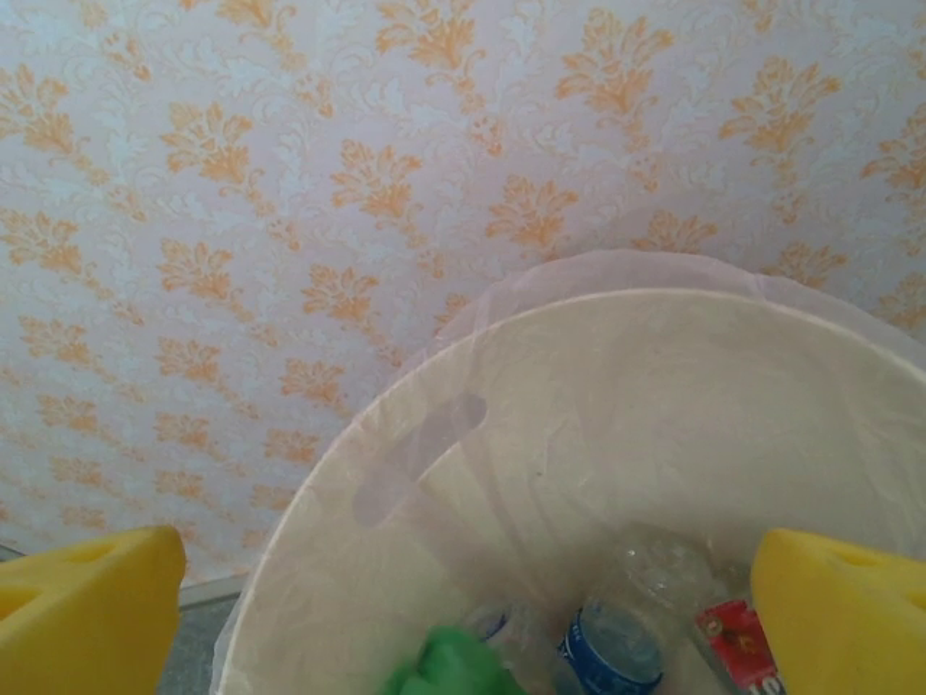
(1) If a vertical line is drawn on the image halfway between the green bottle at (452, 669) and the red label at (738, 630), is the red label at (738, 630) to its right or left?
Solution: right
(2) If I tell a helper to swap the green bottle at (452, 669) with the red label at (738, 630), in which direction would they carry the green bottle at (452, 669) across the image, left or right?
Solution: right
